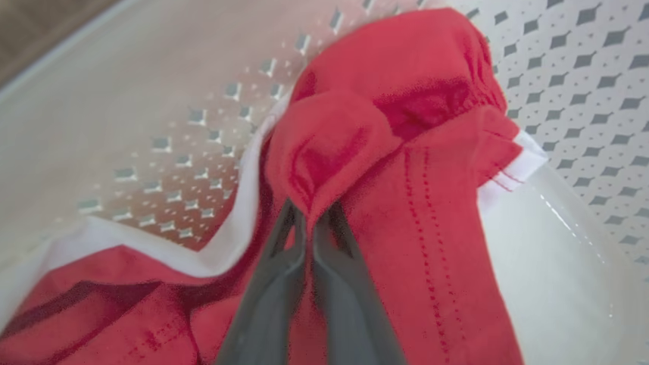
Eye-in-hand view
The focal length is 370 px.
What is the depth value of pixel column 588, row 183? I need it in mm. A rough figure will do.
177 mm
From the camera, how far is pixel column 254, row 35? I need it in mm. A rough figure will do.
108 mm
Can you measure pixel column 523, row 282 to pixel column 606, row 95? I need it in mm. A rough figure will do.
108 mm
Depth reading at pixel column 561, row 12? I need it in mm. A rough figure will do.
136 mm
